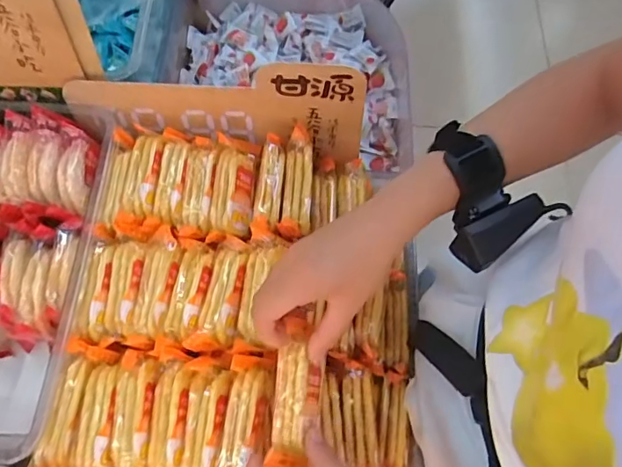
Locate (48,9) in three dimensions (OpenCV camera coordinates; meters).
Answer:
(-0.213, -0.182, 0.396)

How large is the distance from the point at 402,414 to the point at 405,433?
0.015 metres

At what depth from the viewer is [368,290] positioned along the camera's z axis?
0.354m

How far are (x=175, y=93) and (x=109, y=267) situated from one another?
16.5cm

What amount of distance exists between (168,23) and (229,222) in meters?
0.337

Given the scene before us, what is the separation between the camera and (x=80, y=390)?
0.381m

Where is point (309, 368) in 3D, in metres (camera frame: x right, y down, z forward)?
(-0.001, 0.098, 0.369)

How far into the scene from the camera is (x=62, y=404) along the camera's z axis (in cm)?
37.4

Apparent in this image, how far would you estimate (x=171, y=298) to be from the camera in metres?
0.411

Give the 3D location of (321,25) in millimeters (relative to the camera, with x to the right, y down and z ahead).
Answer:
(15, -288, 679)

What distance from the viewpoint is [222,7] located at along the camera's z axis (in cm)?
69.5

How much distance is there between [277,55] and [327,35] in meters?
0.079

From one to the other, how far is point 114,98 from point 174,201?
11.5 centimetres

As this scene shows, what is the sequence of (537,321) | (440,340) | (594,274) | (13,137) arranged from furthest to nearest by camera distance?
(13,137), (440,340), (537,321), (594,274)

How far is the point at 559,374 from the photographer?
0.756 ft

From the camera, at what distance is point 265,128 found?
47.5 cm

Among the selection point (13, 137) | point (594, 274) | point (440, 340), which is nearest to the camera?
point (594, 274)

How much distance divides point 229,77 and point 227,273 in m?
0.314

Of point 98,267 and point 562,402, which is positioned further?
point 98,267

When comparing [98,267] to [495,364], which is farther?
[98,267]

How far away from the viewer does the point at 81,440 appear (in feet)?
1.216

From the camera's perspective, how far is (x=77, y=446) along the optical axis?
369 mm

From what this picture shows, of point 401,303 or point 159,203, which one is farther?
point 401,303
